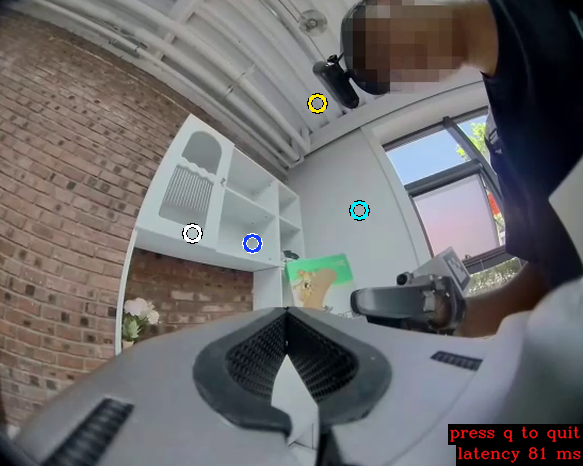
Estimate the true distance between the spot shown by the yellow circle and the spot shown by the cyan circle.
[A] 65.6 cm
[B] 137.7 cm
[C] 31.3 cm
[B]
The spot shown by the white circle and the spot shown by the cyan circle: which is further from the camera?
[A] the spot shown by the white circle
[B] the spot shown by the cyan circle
[B]
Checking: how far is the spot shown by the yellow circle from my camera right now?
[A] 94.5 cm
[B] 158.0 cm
[B]
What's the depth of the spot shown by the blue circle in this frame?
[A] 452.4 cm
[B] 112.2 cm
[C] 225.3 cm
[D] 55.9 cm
[B]
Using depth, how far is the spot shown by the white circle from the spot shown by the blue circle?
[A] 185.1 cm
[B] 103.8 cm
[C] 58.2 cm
[C]
